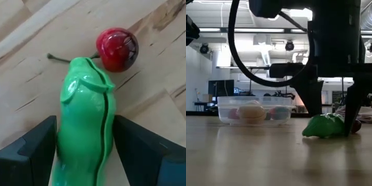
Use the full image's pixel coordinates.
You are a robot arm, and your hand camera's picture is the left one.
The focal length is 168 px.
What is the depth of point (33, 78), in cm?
11.5
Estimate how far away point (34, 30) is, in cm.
11.2
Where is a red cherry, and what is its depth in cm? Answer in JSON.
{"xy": [117, 48], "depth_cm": 8.9}
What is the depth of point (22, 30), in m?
0.113
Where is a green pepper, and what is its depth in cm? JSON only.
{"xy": [84, 118], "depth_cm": 8.5}
